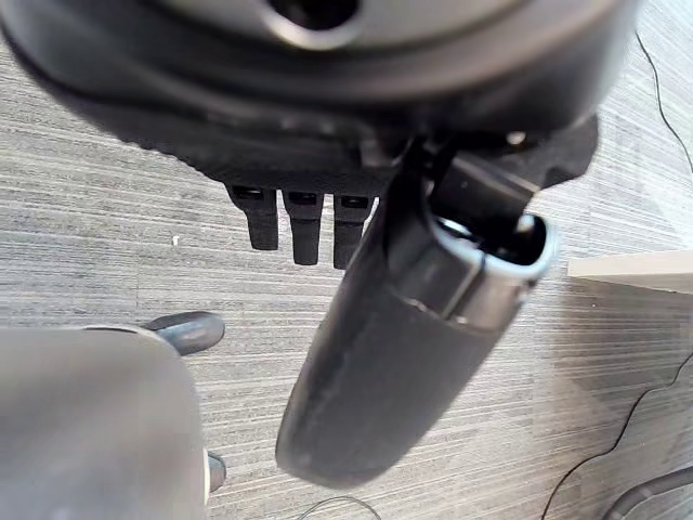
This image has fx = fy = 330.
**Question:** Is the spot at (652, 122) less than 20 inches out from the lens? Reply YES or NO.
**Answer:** NO

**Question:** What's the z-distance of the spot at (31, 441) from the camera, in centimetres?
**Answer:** 14.8 centimetres

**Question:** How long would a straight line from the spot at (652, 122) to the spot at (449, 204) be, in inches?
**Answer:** 66.2 inches

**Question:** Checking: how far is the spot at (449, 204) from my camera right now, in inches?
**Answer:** 2.3 inches

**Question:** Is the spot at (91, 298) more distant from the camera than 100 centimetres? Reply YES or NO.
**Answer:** NO

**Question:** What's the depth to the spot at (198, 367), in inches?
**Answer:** 22.4 inches

